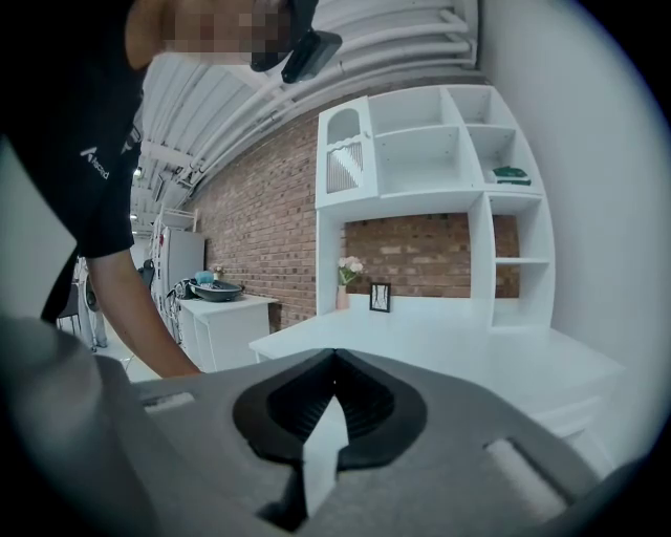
- further back: the white desk located at (441, 345) or pixel (286, 165): pixel (286, 165)
- sensor-to-pixel (370, 206) distance: 72.0 centimeters
- the white desk located at (441, 345) to pixel (350, 178) dist: 73.2 centimeters
- pixel (412, 159) depth: 77.1 centimeters
